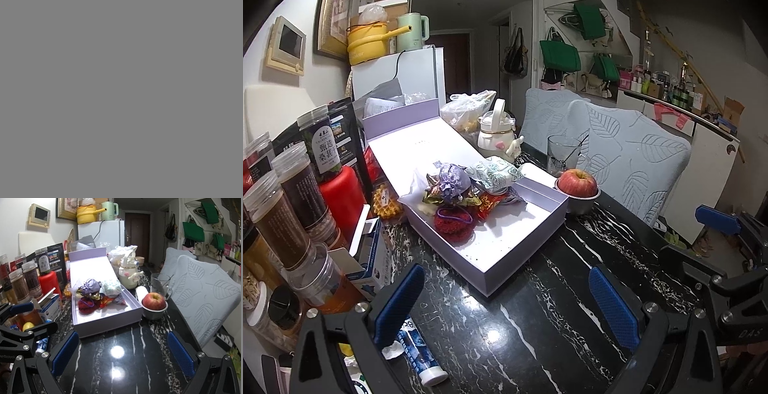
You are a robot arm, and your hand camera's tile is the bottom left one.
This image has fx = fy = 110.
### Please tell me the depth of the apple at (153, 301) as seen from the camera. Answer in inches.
Around 13 inches

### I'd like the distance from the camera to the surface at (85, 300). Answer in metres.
Around 0.40 metres

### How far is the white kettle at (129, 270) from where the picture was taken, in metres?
Around 0.50 metres

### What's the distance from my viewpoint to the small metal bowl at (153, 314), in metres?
Around 0.34 metres

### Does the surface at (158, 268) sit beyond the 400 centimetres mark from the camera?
No

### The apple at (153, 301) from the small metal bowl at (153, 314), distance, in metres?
Around 0.04 metres

